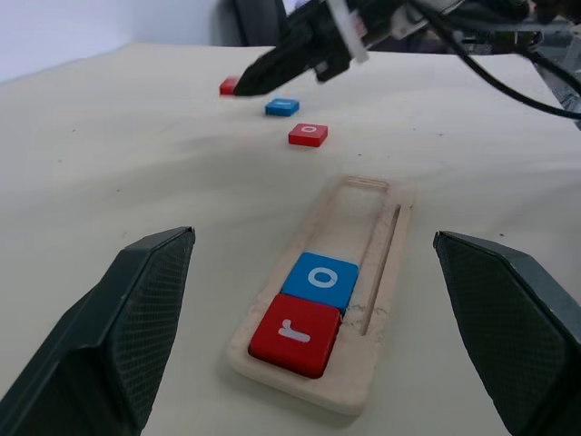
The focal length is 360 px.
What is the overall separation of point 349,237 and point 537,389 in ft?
0.486

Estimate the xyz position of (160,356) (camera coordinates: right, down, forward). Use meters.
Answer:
(-0.028, 0.029, 0.076)

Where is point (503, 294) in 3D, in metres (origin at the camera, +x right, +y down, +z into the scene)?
(0.043, 0.015, 0.072)

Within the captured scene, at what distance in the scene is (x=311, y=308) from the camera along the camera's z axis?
15.7 cm

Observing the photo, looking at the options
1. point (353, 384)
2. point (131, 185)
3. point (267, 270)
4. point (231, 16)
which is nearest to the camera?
point (353, 384)

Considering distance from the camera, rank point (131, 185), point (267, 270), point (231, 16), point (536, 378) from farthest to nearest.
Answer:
point (231, 16) > point (131, 185) > point (267, 270) > point (536, 378)

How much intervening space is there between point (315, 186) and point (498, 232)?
0.410 ft

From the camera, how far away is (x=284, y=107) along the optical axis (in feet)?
1.287

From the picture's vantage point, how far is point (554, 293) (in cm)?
6.5

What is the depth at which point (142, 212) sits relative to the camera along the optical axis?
249 millimetres

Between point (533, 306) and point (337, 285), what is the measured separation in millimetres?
107

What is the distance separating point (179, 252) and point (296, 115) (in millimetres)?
333

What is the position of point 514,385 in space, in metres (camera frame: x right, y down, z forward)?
(0.043, 0.032, 0.068)

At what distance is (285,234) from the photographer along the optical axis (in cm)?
22.5

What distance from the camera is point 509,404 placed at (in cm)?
6.9

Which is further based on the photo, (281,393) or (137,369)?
(281,393)

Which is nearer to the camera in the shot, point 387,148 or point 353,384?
point 353,384

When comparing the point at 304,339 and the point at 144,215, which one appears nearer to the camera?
the point at 304,339

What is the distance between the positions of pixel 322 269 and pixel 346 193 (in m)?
0.087

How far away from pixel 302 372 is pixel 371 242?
3.56 inches

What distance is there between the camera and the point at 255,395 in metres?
0.140

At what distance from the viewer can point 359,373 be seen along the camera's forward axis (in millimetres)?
136

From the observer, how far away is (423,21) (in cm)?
23.4
